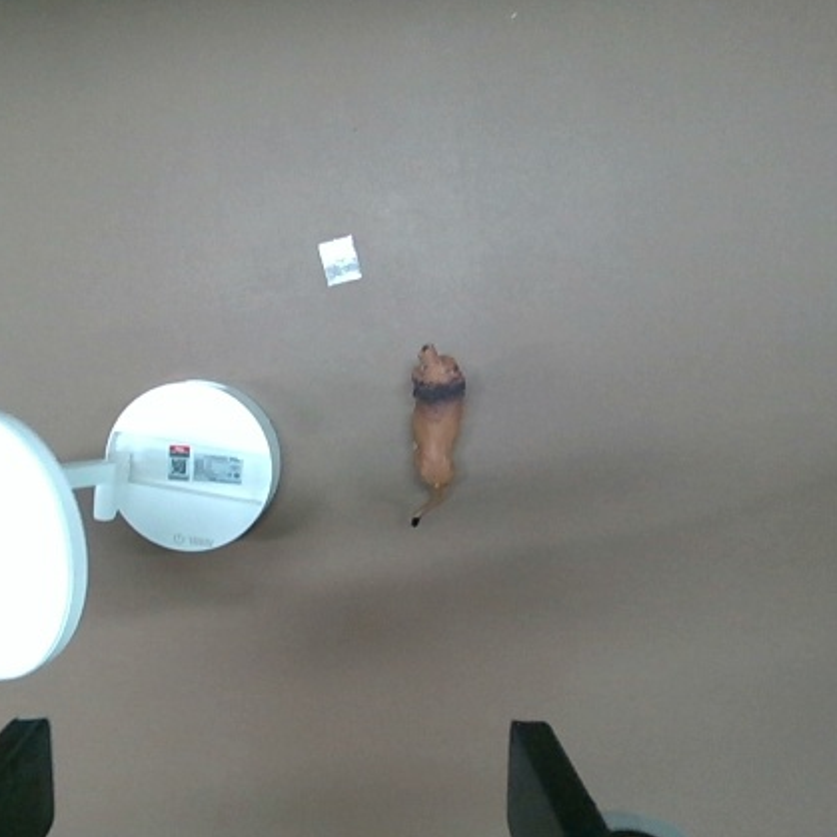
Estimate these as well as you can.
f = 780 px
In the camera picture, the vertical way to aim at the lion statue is up.
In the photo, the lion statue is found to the right of the gripper.
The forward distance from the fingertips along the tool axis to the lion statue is 333 mm.
